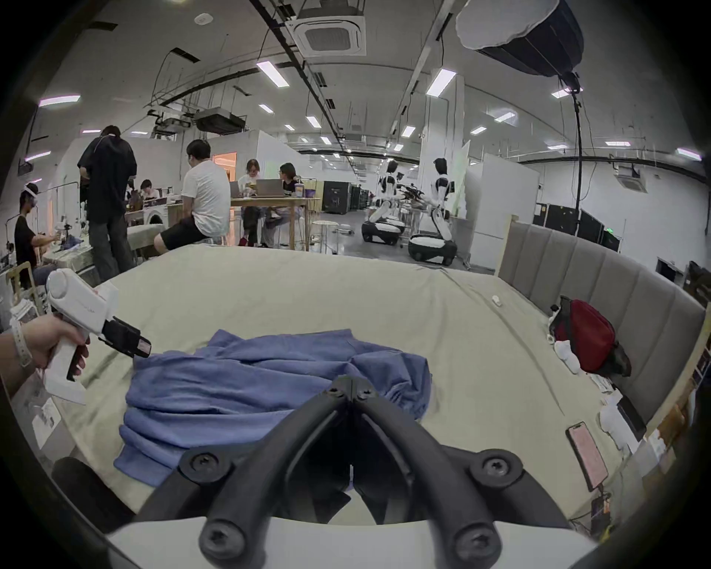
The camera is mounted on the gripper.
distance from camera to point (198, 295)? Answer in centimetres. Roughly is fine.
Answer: 56 centimetres
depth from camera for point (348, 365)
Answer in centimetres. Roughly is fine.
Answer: 36 centimetres
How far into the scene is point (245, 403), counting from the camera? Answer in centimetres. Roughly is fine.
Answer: 27 centimetres
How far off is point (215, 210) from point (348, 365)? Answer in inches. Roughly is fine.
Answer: 67 inches
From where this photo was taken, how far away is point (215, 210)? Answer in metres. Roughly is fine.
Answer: 1.39 metres
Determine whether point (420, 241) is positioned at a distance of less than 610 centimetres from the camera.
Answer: Yes
